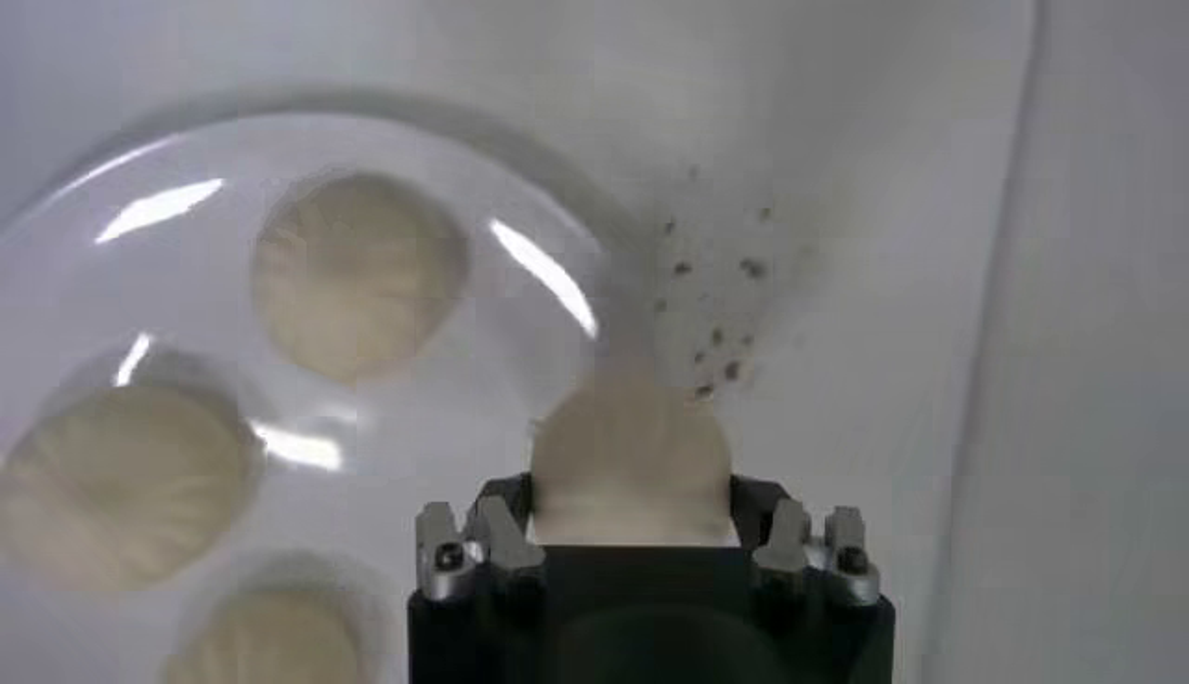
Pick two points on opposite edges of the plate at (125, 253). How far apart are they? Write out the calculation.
Real span ≈ 23.8 cm
Edges: (326, 114), (326, 584)
Apparent span = 584 - 114 = 470 px
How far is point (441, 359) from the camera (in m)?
0.317
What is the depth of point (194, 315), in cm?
28.8
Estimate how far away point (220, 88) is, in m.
0.291
